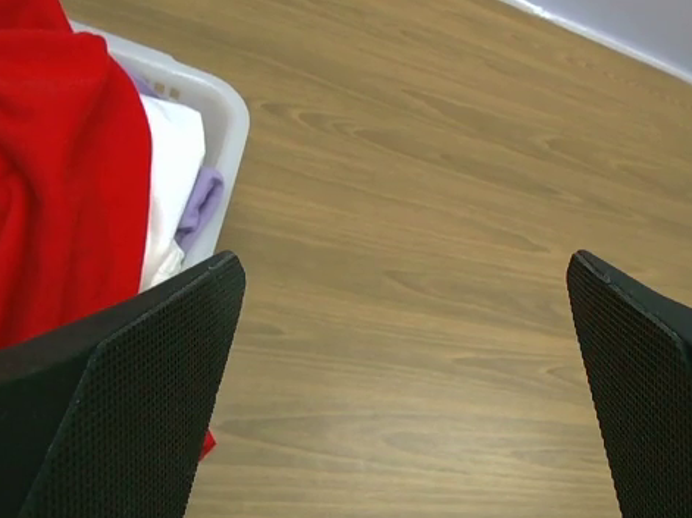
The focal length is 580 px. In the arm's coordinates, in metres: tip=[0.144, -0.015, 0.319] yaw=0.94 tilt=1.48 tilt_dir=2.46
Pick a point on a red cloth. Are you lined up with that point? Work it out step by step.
Red cloth: pixel (50, 134)
Where the gripper would land if lowered straight down: (215, 455)
Gap right in the picture ~ -0.119 m
Gap up in the picture ~ 0.098 m
Picture right, in the arm's axes = (cos(yaw), sin(yaw)) = (cos(0.94), sin(0.94)) = (0.590, 0.808)
Picture up, in the arm's axes = (-sin(yaw), cos(yaw)) = (-0.808, 0.590)
Move = gap right * picture right + gap up * picture up = -0.119 * (0.590, 0.808) + 0.098 * (-0.808, 0.590) = (-0.149, -0.038) m
New position = tip + move = (0.144, -0.015) + (-0.149, -0.038) = (-0.005, -0.053) m
Distance to move = sqrt((-0.149)**2 + (-0.038)**2) = 0.154 m
Lined up (within 0.02 m)? 0.154 >= 0.02, so no
